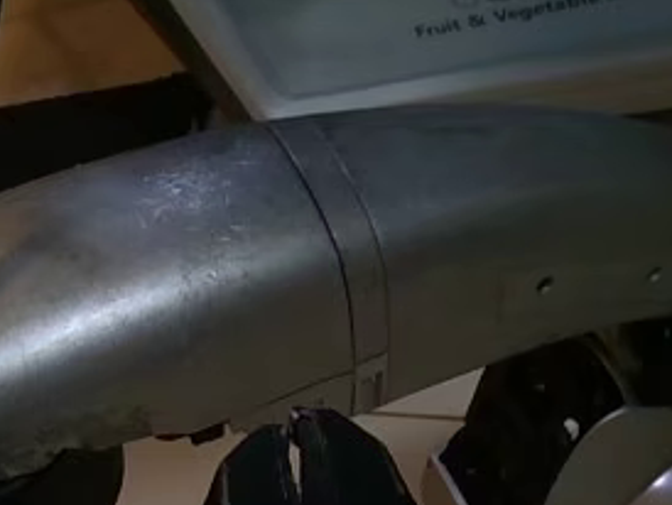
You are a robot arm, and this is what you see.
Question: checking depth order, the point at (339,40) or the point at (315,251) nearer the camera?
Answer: point at (315,251)

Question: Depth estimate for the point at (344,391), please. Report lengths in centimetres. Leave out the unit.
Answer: 30.8

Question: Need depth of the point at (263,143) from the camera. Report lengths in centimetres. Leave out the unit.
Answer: 29.5

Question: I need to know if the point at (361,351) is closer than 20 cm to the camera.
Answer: No.

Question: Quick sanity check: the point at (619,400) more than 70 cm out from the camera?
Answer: No.

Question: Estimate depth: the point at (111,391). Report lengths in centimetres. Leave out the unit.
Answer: 25.9

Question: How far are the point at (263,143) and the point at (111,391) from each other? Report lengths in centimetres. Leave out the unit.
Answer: 8.7

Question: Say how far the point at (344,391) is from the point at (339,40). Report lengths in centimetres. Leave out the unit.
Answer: 52.7

